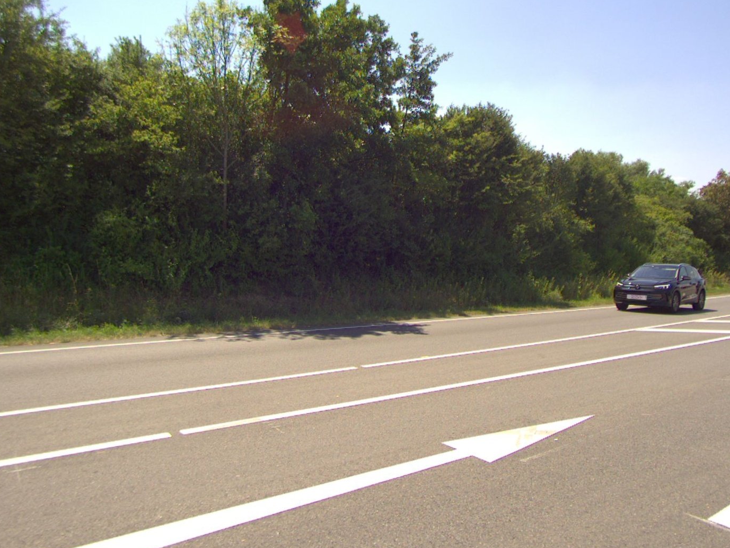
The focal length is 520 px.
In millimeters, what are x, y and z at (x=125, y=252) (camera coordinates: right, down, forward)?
(-6251, -538, 13228)

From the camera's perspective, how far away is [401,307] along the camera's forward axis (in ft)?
53.1

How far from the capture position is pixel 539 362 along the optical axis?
26.6ft

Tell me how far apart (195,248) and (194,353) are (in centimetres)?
665

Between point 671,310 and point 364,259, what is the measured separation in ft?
32.5

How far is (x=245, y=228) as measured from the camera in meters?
15.0

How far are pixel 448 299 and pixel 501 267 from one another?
5186 millimetres

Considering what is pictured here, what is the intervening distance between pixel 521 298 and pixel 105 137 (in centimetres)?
1652

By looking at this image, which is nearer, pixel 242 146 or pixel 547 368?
pixel 547 368

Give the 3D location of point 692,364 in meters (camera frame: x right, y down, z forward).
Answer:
(4.90, 1.30, 8.24)

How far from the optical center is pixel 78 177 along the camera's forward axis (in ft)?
43.0

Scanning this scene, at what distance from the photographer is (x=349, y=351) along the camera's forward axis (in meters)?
8.39

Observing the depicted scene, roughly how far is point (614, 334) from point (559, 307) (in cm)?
672

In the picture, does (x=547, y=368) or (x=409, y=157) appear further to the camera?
(x=409, y=157)

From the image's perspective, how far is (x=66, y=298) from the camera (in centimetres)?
1145

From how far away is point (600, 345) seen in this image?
382 inches

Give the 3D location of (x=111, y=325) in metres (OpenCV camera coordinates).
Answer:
(-4.96, 0.97, 9.90)

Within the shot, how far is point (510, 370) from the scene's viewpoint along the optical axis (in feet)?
24.2

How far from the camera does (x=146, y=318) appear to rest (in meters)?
11.3

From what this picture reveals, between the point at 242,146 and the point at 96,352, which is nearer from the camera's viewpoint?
the point at 96,352

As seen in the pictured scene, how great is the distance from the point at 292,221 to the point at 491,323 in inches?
237

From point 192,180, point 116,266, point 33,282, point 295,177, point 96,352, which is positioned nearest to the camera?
point 96,352

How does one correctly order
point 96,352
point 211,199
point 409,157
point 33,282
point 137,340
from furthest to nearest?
point 409,157, point 211,199, point 33,282, point 137,340, point 96,352
